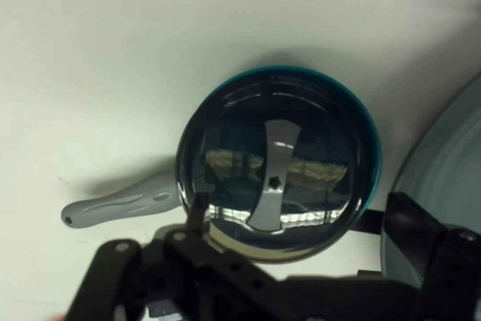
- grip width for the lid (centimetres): 11.0
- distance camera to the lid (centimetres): 17.9
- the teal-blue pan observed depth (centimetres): 17.8
